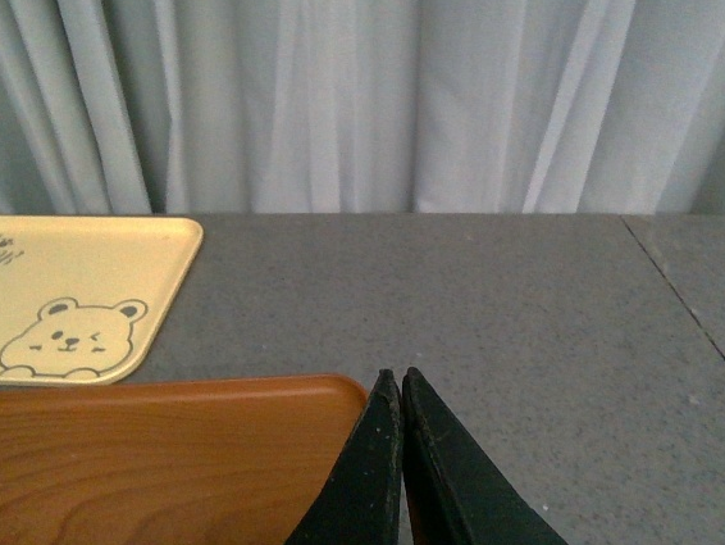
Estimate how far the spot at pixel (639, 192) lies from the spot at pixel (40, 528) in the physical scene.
607 mm
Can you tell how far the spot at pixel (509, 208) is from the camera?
577 mm
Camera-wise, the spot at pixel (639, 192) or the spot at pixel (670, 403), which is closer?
the spot at pixel (670, 403)
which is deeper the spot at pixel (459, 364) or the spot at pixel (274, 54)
the spot at pixel (274, 54)
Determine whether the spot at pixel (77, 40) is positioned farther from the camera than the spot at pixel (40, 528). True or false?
true
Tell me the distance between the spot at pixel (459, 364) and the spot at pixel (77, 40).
449 mm
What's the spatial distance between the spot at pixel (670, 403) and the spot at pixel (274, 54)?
432 mm
